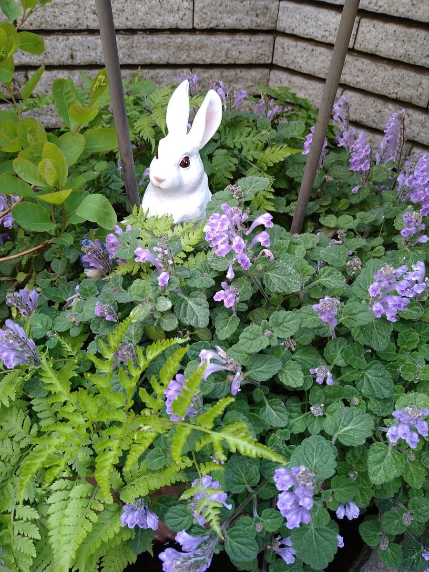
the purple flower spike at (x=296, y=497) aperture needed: 3.1 cm
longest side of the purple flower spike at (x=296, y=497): 5.5 cm
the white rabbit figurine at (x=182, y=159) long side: 17.8 cm
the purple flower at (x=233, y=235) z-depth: 66.2 cm
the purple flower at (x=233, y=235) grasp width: 7.0 cm
